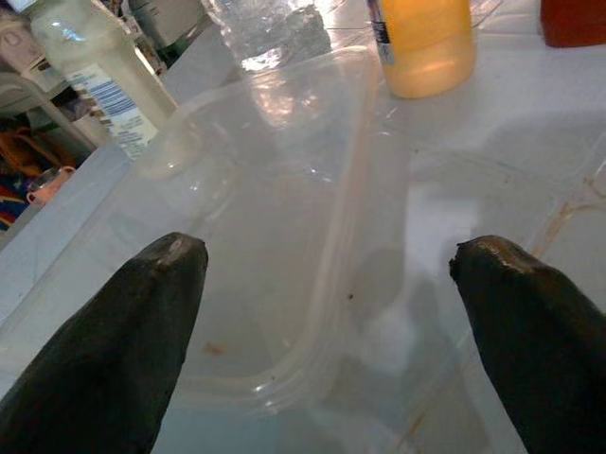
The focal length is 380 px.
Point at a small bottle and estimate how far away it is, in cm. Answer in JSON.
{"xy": [87, 43], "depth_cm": 21.3}
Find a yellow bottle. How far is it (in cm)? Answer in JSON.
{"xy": [423, 37], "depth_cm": 20.5}
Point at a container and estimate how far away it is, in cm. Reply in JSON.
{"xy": [266, 188], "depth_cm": 22.7}
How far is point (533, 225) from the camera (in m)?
0.14
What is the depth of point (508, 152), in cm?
17.4
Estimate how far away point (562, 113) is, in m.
0.18
